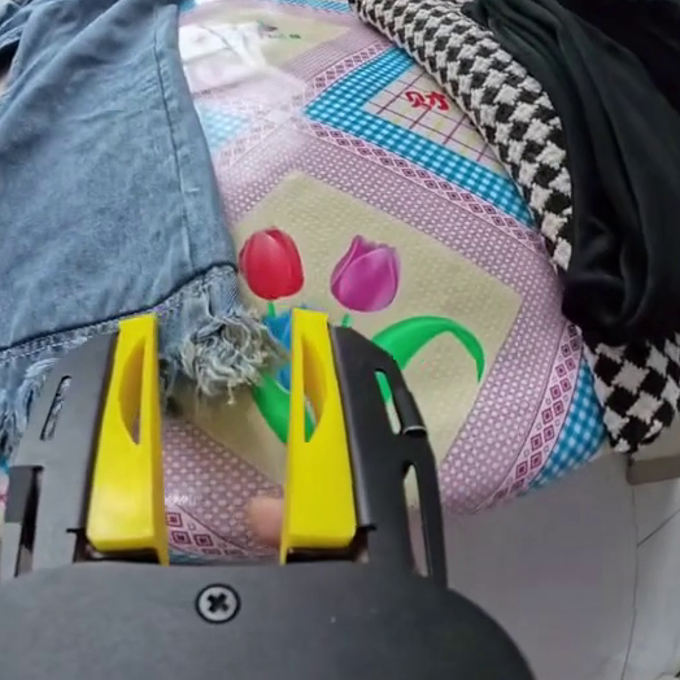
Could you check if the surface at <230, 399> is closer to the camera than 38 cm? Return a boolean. true
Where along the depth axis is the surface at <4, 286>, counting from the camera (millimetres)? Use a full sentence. The distance from the camera to the surface at <4, 286> is 162 mm.
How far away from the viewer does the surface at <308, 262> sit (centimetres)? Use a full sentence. The estimated depth of the surface at <308, 262> from the camera is 21 cm.
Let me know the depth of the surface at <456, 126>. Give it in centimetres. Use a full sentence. From where the picture was taken, the surface at <456, 126> is about 28 cm away.
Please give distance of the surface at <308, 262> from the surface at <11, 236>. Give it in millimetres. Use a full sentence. Taking depth into account, the surface at <308, 262> and the surface at <11, 236> are 203 mm apart.
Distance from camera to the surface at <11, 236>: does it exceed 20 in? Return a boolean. false
